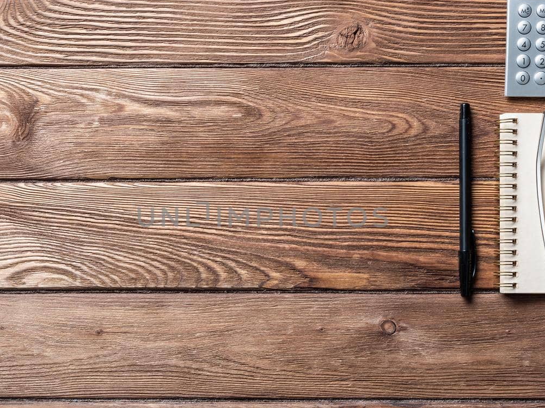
**What's the minimum gripper opening that fits around the spiral binding wire?**
13 mm

**Give the depth of the spiral binding wire relative to the camera.
(1) 736 mm
(2) 486 mm**
2

**I need the length of the spiral binding wire.
(1) 130 mm
(2) 561 mm
(3) 270 mm
(4) 63 mm**
1

**What length does the black pen have?
(1) 252 mm
(2) 148 mm
(3) 429 mm**
2

**Find the distance between the black pen and the camera.
(1) 1682 mm
(2) 488 mm
(3) 263 mm
(4) 906 mm**
2

